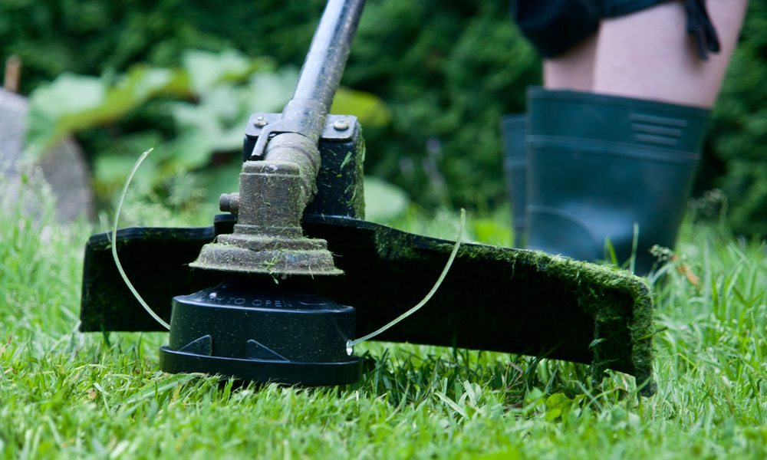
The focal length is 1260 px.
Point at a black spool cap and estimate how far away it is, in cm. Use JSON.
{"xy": [261, 334], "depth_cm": 72.2}
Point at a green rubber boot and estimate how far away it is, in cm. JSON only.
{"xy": [608, 174], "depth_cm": 102.4}
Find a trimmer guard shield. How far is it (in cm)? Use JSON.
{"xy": [399, 280], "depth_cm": 81.1}
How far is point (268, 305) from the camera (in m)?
0.73
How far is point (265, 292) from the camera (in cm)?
74.0
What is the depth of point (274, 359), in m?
0.72
